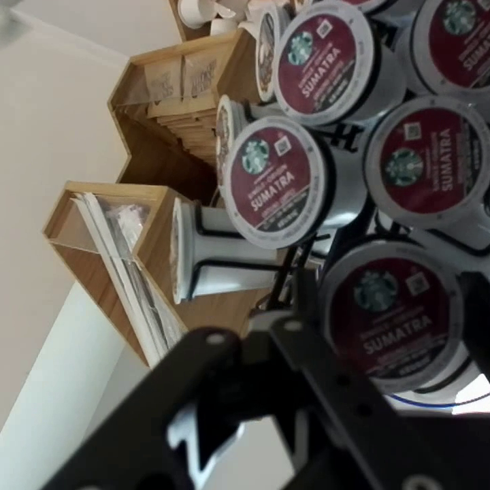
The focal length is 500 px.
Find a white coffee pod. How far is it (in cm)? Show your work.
Pixel: (395, 320)
Edges: (338, 260), (451, 359)
Span in the image = √((451 - 338)² + (359 - 260)²) = 150 px
Actual span ≈ 4.7 cm
Depth = focal length · actual span / span in the image = 500 · 4.7 / 150 = 15.7 cm
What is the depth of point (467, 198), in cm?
17.2
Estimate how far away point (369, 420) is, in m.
0.084
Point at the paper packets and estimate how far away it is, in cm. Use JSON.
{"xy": [199, 75], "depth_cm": 41.4}
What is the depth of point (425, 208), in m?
0.171
